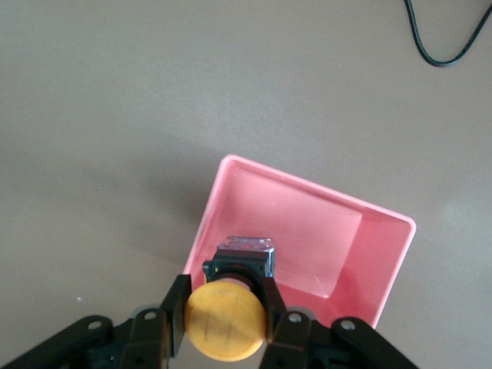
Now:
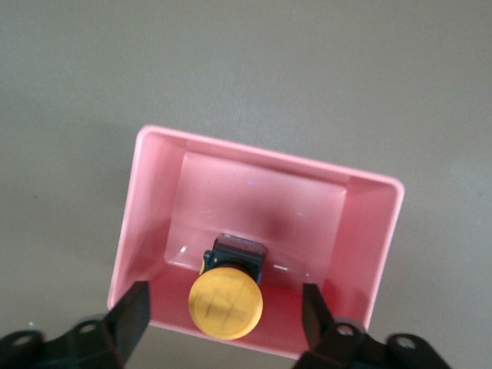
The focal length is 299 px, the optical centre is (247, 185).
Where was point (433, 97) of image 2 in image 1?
[439, 149]
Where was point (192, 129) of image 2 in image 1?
[242, 150]
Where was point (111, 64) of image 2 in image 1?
[179, 85]
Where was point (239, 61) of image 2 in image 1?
[289, 99]
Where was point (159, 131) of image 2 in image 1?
[237, 158]
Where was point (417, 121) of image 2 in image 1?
[424, 166]
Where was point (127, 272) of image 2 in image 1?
[192, 266]
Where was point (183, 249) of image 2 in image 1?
hidden
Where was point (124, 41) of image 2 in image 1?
[194, 67]
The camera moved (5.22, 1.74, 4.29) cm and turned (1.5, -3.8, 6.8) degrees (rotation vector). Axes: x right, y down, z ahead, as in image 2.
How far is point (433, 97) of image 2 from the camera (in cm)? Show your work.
In image 1: (439, 149)
Lens distortion: small
Corrected for the turn = (439, 149) rotated by (-1.5, 3.8, -6.8) degrees = (462, 131)
Shift in y = 131 - 97 = 34 px
Pixels from centre = 131 - 185 = -54 px
Depth = (focal length * move down - pixels from centre * move ahead) / shift = (299 * 1.74 - (-54) * 4.29) / 34 = (520.26 - (-231.66)) / 34 = 751.92 / 34 = 22.1 cm
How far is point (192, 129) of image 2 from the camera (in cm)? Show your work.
In image 1: (242, 150)
Lens distortion: small
Corrected for the turn = (242, 150) rotated by (-1.5, 3.8, -6.8) degrees = (258, 158)
Shift in x = 258 - 192 = 66 px
Pixels from centre = 258 - 247 = 11 px
Depth = (focal length * move right - pixels from centre * move ahead) / shift = (299 * 5.22 - 11 * 4.29) / 66 = (1560.78 - 47.19) / 66 = 1513.59 / 66 = 22.9 cm
